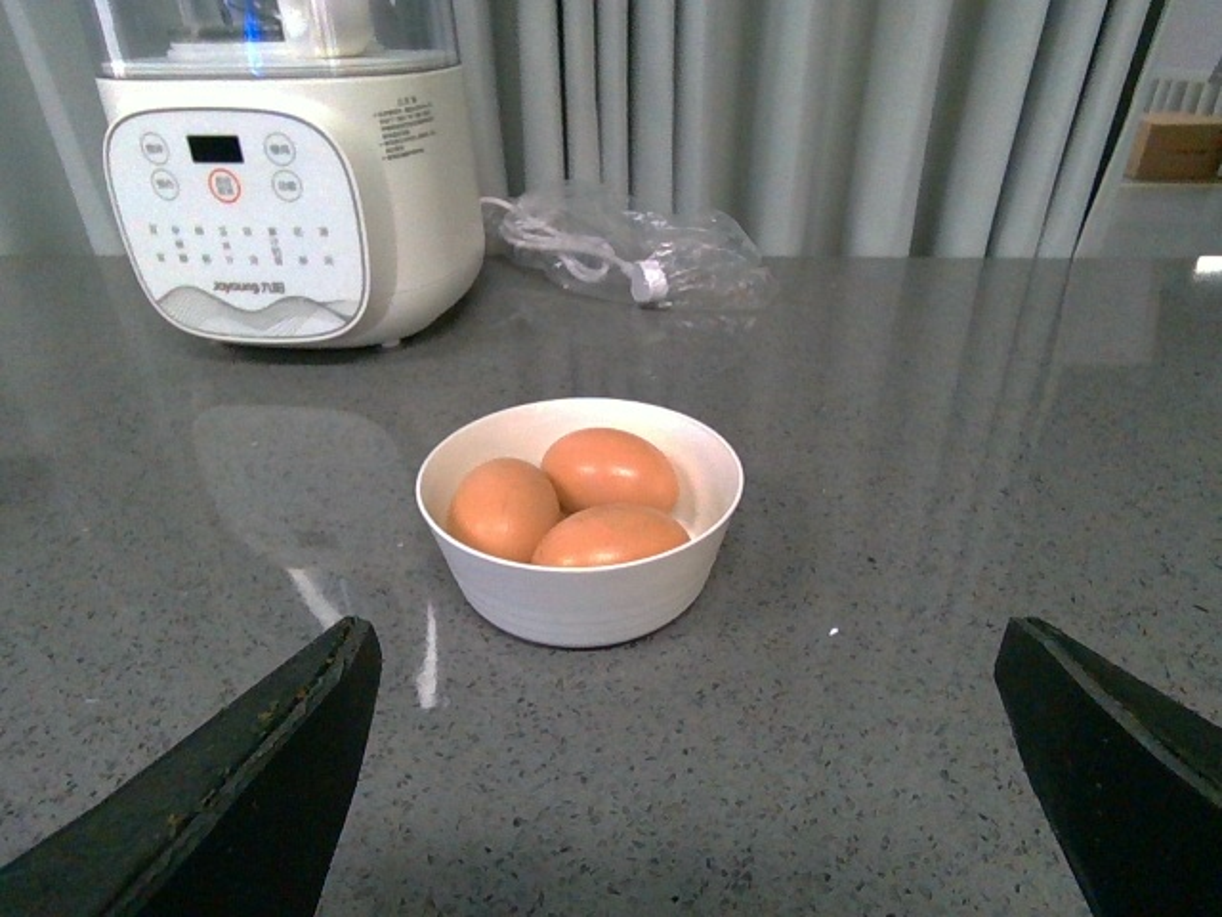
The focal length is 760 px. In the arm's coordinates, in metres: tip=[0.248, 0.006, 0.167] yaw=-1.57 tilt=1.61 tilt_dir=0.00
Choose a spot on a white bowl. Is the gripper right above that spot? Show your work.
White bowl: at (558, 606)
Spot straight below the gripper: below the picture
Offset right in the picture ≈ -0.028 m
Offset up in the picture ≈ 0.115 m
Picture right, in the arm's axes = (cos(yaw), sin(yaw)) = (cos(-1.57), sin(-1.57)) = (0.001, -1.000)
Picture up, in the arm's axes = (-sin(yaw), cos(yaw)) = (1.000, 0.001)
Move = offset right × picture right + offset up × picture up = -0.028 × (0.001, -1.000) + 0.115 × (1.000, 0.001) = (0.115, 0.028) m
Goal = tip + move = (0.248, 0.006) + (0.115, 0.028) = (0.363, 0.034) m
Length of the move = √(0.115² + 0.028²) = 0.118 m
Lined up (within 0.02 m)? 0.118 ≥ 0.02, so no
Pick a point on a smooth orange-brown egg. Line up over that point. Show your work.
Smooth orange-brown egg: at (596, 467)
Spot straight below the gripper: below the picture
Offset right in the picture ≈ -0.017 m
Offset up in the picture ≈ 0.186 m
Picture right, in the arm's axes = (cos(yaw), sin(yaw)) = (cos(-1.57), sin(-1.57)) = (0.001, -1.000)
Picture up, in the arm's axes = (-sin(yaw), cos(yaw)) = (1.000, 0.001)
Move = offset right × picture right + offset up × picture up = -0.017 × (0.001, -1.000) + 0.186 × (1.000, 0.001) = (0.186, 0.017) m
Goal = tip + move = (0.248, 0.006) + (0.186, 0.017) = (0.434, 0.023) m
Length of the move = √(0.186² + 0.017²) = 0.187 m
Lined up to begin with (within 0.02 m)? 0.187 ≥ 0.02, so no
